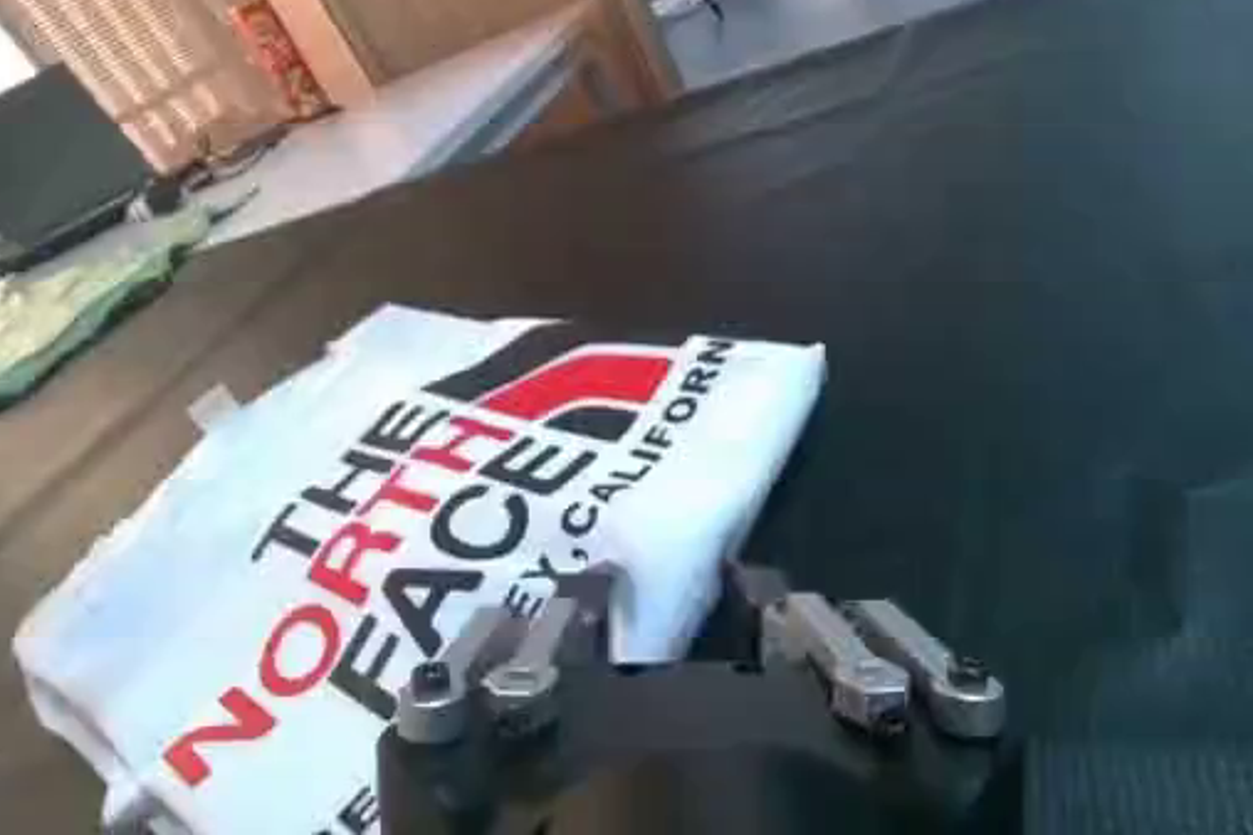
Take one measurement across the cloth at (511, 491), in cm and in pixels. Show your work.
True size ≈ 30.4 cm
Edge pixels: (45, 721), (801, 349)
Size in pixels = √((801 - 45)² + (721 - 349)²) = 843 px
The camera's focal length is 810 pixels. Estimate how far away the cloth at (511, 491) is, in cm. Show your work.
Distance from the camera = focal length × true size / size in pixels = 810 × 30.4 / 843 = 29.2 cm
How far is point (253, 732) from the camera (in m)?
0.235
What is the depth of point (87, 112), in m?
1.374
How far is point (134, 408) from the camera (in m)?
0.593
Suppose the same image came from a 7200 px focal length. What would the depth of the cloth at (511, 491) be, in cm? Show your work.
Distance from the camera = focal length × true size / size in pixels = 7200 × 30.4 / 843 = 259.6 cm
